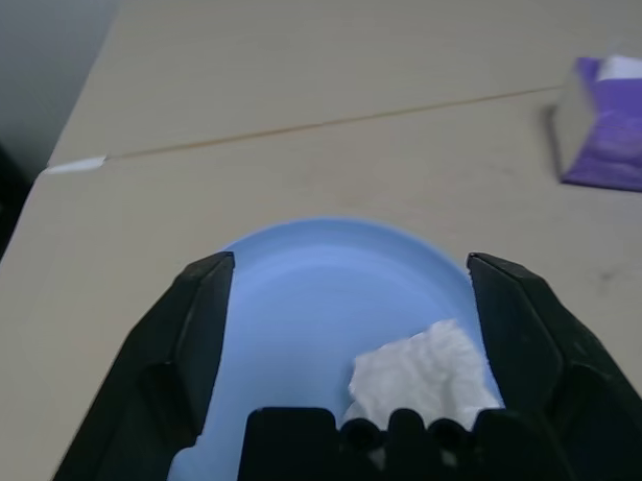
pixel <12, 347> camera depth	26 centimetres
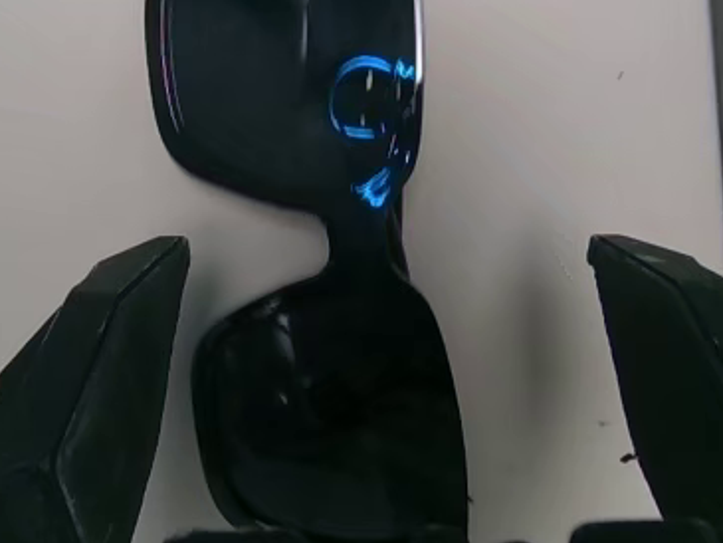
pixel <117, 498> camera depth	9 centimetres
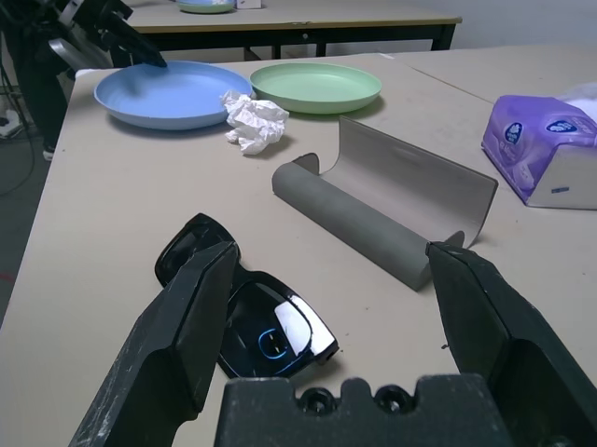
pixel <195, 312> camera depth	9 centimetres
